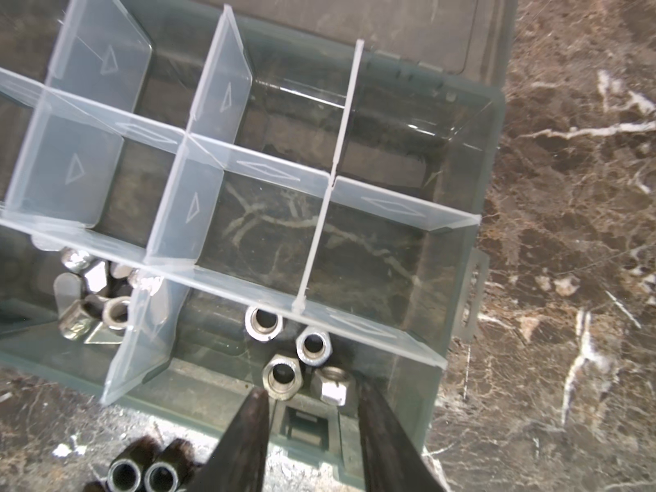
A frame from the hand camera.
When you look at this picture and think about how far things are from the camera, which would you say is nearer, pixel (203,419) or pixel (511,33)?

Pixel (203,419)

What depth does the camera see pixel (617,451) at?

Approx. 18.7 centimeters

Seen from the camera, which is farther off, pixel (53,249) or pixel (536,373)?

Pixel (536,373)

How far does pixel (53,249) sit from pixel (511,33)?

Approx. 33.2 centimeters

